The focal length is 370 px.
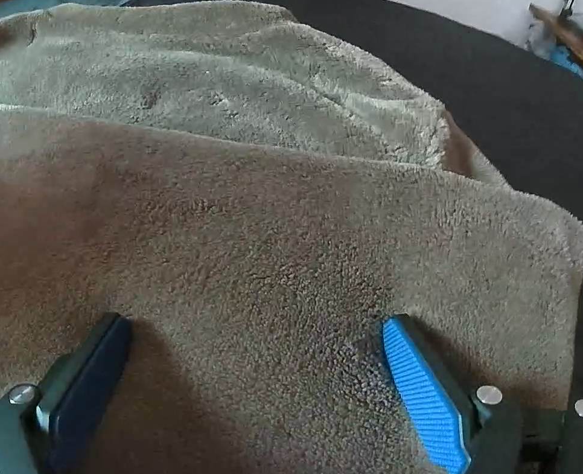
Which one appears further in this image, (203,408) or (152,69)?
(152,69)

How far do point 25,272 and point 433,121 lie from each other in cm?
17.5

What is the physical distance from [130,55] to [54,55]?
0.218ft

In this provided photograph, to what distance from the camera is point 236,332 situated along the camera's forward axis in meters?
0.104

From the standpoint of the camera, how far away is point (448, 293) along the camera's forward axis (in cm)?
11.6

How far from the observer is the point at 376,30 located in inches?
11.79

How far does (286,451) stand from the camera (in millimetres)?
88

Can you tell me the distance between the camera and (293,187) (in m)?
0.130

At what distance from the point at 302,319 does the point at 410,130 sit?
99 mm

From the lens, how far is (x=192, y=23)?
0.203 metres

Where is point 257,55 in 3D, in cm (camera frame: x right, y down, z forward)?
(-1.8, -10.3, 19.5)

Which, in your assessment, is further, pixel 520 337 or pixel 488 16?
pixel 488 16

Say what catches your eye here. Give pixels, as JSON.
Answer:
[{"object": "dark cover", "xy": [552, 106]}]

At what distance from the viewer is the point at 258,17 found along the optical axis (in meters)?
0.198

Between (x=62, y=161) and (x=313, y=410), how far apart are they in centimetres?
13.0

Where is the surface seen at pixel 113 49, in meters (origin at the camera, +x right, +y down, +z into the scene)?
(-0.114, -0.122, 0.200)

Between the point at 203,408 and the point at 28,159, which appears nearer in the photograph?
the point at 203,408

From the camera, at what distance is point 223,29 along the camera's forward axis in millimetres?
201
